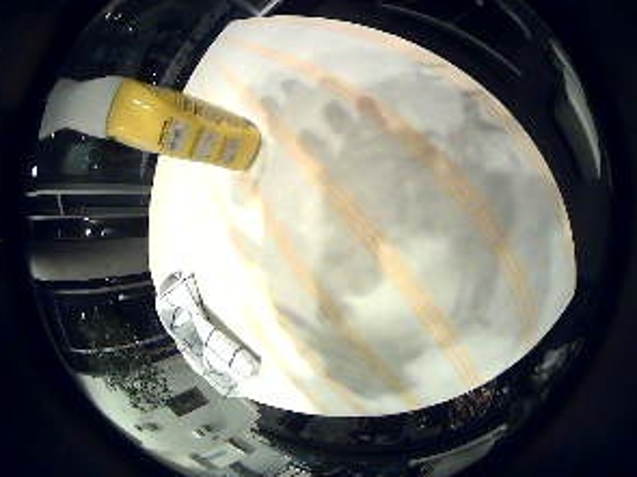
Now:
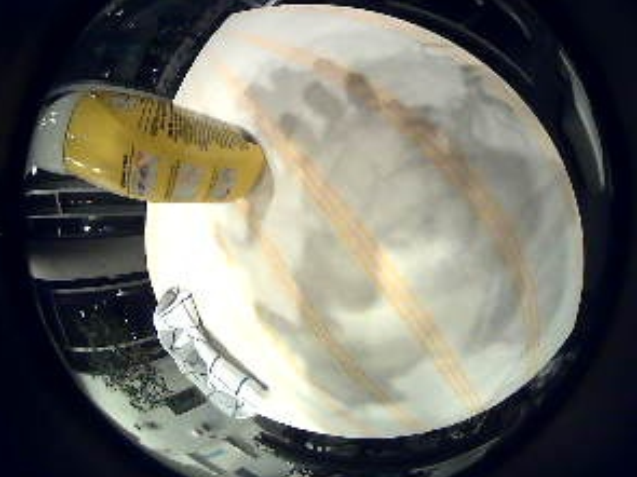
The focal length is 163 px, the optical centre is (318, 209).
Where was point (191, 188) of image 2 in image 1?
[206, 151]
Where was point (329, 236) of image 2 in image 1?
[307, 187]
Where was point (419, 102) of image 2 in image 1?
[370, 86]
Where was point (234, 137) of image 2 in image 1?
[239, 121]
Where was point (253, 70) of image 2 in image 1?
[254, 74]
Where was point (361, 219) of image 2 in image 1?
[329, 170]
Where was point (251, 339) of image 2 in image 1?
[246, 303]
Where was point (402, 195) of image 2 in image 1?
[357, 149]
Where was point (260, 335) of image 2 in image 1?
[253, 295]
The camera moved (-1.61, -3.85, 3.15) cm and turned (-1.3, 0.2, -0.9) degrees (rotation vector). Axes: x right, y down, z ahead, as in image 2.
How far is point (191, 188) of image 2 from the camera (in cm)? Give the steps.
In image 1: (206, 151)
Lens distortion: too large to triangulate
Estimated depth ≈ 7.5 cm
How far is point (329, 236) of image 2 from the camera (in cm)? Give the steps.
In image 1: (307, 187)
Lens distortion: small
Corrected for the turn = (307, 187) rotated by (1.3, -0.2, 0.9) degrees = (307, 183)
Parallax in y = 183 - 236 = -53 px
Pixels from centre = 183 - 209 = -26 px
Depth = (focal length × move down - pixels from centre × move ahead) / parallax = (163 × (-3.85) - (-26) × 3.15) / (-53) = (-627.55 - (-81.9)) / (-53) = -545.65 / (-53) = 10.3 cm
